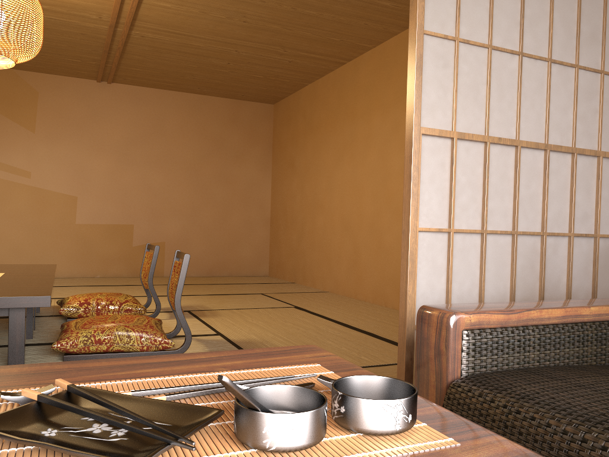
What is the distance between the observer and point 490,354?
115cm

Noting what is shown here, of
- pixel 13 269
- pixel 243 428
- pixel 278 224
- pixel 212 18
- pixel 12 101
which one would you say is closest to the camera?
pixel 243 428

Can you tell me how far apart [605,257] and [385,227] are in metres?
1.89

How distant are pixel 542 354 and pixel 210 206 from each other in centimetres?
643

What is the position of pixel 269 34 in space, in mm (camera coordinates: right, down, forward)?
(-330, -1904, 4919)

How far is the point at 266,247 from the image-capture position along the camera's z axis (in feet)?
25.2

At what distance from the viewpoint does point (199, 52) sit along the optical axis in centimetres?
549

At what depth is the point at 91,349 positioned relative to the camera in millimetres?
2634

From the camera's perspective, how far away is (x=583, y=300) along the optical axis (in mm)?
1389

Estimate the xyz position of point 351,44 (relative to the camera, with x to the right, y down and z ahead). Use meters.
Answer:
(0.45, -1.88, 5.11)

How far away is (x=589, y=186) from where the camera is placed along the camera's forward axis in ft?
11.9

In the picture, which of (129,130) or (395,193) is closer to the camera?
(395,193)

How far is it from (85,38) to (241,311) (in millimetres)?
3141

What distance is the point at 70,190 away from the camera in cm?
659

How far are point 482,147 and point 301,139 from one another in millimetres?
3894

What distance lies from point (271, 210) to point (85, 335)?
5.15 m

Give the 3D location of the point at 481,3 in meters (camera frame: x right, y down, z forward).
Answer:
(1.13, -1.51, 3.38)

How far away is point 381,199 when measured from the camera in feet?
16.4

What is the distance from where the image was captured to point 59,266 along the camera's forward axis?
6.57 metres

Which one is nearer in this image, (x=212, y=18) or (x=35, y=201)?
(x=212, y=18)

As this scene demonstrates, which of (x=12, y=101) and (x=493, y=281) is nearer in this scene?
(x=493, y=281)

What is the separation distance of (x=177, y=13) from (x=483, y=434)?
15.4 feet

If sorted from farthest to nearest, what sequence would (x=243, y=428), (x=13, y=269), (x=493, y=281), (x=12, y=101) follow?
1. (x=12, y=101)
2. (x=13, y=269)
3. (x=493, y=281)
4. (x=243, y=428)
